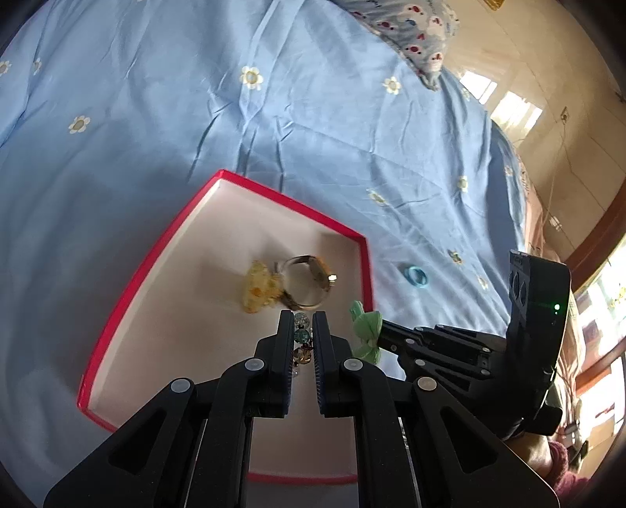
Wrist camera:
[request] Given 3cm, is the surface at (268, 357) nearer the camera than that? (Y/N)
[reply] N
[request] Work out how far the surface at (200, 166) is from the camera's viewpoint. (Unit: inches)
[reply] About 12.5in.
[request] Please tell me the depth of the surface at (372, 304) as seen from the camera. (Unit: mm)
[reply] Close to 243mm.
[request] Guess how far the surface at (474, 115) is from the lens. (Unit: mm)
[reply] Depth: 507mm.
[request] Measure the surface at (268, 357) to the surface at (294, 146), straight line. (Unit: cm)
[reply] Roughly 40.1cm in a straight line.
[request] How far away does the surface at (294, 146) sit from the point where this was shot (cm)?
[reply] Approximately 40.6cm.
